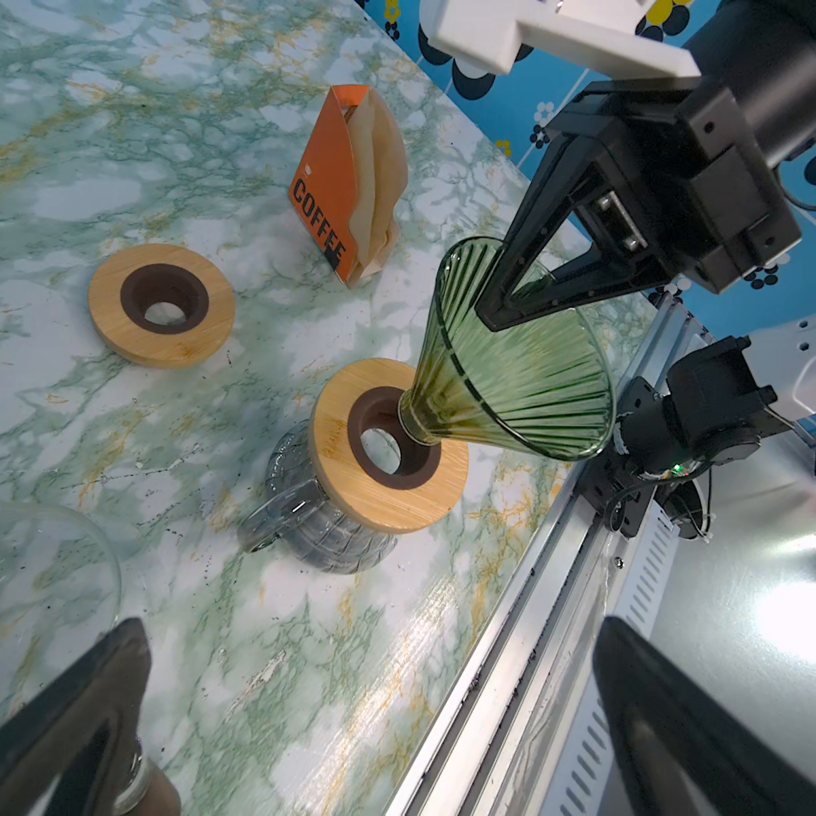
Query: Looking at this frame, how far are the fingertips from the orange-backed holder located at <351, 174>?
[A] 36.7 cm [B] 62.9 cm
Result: [A] 36.7 cm
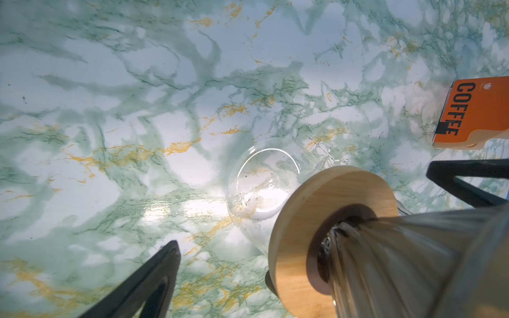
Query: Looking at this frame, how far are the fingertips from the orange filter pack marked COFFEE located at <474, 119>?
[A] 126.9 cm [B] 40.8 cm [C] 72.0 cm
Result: [B] 40.8 cm
